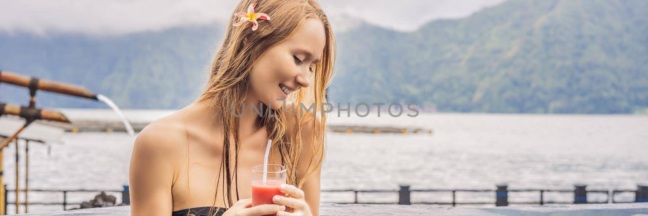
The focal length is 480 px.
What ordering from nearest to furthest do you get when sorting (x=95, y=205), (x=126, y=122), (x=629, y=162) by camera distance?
(x=126, y=122) → (x=95, y=205) → (x=629, y=162)

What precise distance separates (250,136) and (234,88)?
237 millimetres

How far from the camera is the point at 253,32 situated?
1.63 meters

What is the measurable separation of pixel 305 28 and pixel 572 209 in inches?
75.3

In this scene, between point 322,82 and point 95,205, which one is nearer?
point 322,82

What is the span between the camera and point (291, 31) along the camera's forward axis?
1.61m

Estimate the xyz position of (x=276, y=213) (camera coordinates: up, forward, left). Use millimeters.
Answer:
(-315, 1430, 143)

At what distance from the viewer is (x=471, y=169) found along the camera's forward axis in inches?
1706

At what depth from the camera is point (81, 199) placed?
73.9 feet

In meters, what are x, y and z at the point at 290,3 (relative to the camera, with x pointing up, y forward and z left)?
(0.37, 1.69, 0.12)

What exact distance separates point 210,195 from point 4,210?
21.4 ft

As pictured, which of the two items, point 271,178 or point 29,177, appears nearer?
point 271,178

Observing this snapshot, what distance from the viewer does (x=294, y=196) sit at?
4.84 feet

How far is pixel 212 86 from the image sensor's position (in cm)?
174

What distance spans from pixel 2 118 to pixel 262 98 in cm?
566

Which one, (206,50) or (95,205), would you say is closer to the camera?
(206,50)

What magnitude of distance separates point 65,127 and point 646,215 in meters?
88.9

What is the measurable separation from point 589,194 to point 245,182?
36.9 metres

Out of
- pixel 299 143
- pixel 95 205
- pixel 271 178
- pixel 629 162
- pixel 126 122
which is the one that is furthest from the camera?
pixel 629 162

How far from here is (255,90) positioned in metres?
1.66

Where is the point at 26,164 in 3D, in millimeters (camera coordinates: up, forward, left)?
(-800, 6816, 4227)

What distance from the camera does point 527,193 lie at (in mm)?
31547

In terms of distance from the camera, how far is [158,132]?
151 centimetres
